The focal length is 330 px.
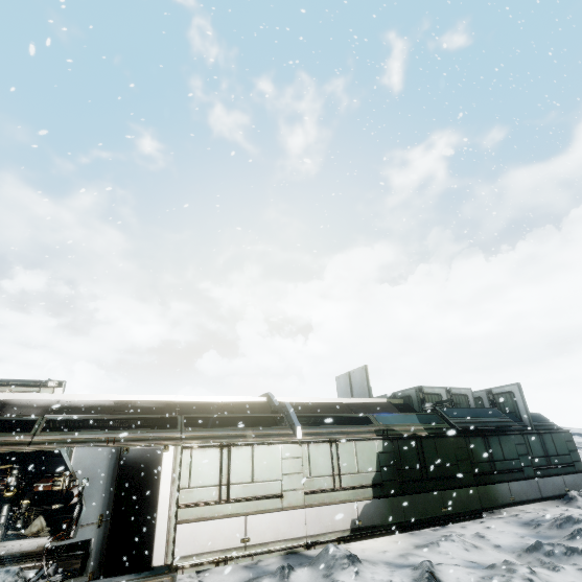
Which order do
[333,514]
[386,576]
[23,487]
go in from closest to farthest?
1. [386,576]
2. [333,514]
3. [23,487]

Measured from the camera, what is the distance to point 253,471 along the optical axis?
9485 millimetres

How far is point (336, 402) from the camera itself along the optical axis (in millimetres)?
14676

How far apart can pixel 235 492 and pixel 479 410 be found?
11.1 m

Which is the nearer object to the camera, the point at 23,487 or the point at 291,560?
the point at 291,560

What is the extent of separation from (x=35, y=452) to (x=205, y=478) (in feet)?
30.3

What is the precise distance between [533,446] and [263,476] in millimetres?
12534

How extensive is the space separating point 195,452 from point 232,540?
2425 millimetres

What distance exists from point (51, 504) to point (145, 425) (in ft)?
16.6

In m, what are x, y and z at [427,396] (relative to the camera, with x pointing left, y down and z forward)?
(-6.55, 5.22, 15.71)

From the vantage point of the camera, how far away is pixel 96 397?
37.5 ft

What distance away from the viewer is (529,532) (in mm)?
10220

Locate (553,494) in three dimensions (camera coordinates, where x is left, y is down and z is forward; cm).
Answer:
(-1106, 874, 1363)

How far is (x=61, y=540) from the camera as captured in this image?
695 centimetres

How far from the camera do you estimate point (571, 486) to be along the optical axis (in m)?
14.2

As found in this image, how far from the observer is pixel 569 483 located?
1429cm

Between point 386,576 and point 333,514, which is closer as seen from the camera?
point 386,576

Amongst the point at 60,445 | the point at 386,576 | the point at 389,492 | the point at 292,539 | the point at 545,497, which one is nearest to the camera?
the point at 386,576

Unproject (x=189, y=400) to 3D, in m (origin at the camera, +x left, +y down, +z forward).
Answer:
(3.84, 4.31, 12.55)

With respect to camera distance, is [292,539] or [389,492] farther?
[389,492]

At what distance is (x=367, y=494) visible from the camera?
10.5 metres

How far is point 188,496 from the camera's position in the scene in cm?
861

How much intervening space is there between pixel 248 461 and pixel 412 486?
5993 millimetres
